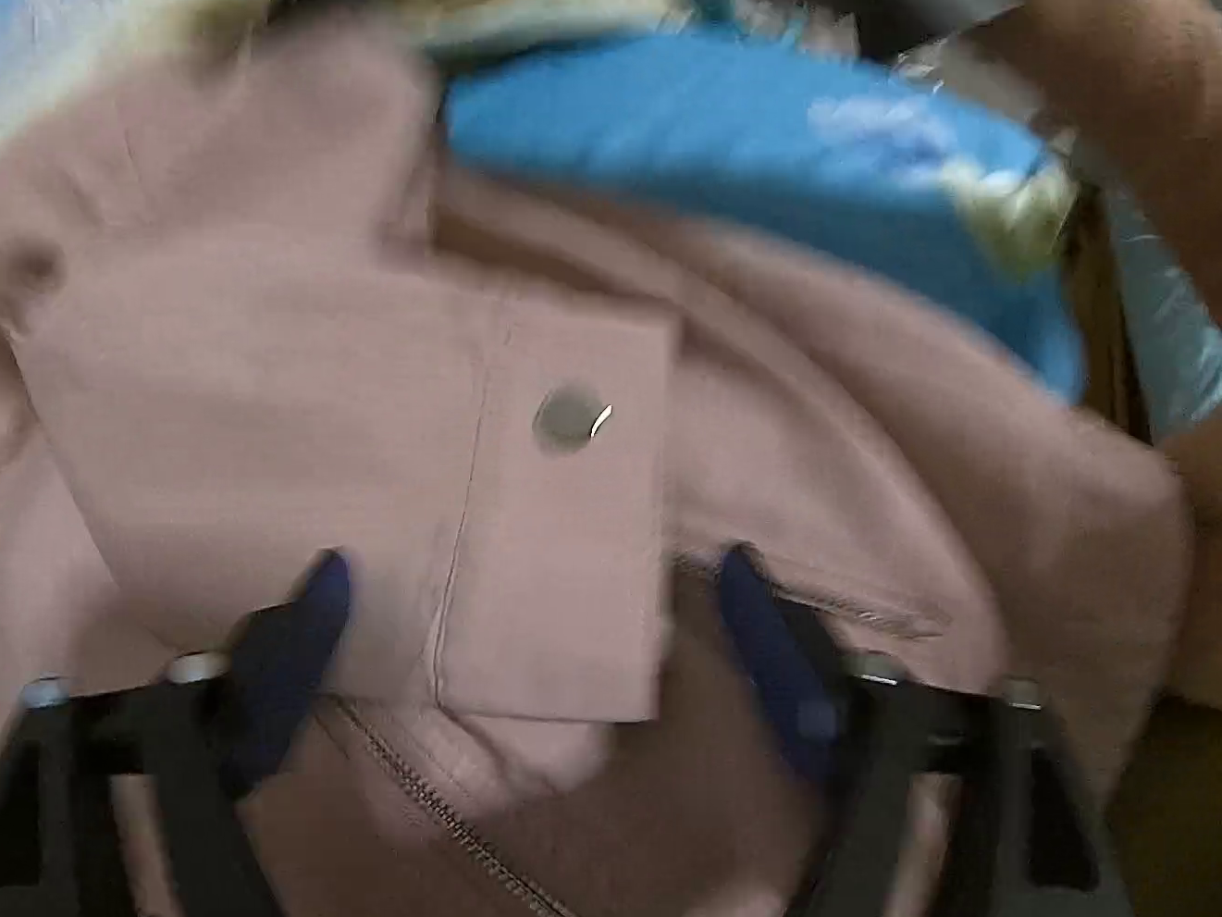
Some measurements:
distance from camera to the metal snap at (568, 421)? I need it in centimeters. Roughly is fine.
about 16 centimeters
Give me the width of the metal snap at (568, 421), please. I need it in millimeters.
about 18 millimeters
